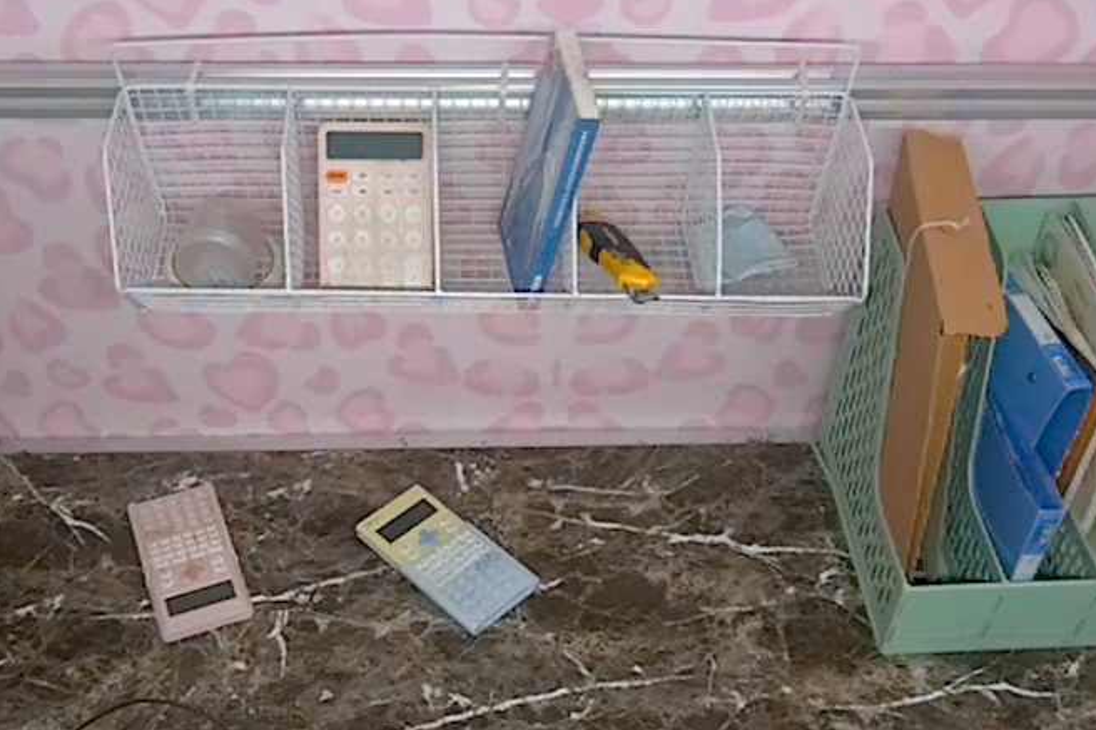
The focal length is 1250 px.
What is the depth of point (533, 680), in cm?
105.4
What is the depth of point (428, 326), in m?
1.179
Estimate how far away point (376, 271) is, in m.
0.964
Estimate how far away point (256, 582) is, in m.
1.129
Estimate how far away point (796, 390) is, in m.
1.229
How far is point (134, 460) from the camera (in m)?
1.229
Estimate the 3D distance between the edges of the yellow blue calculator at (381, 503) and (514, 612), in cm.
17.0
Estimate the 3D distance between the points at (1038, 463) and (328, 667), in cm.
60.2
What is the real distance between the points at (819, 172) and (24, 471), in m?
0.787
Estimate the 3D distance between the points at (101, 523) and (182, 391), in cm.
15.5
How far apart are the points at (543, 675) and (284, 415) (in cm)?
40.0
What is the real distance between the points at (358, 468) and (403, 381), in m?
0.096
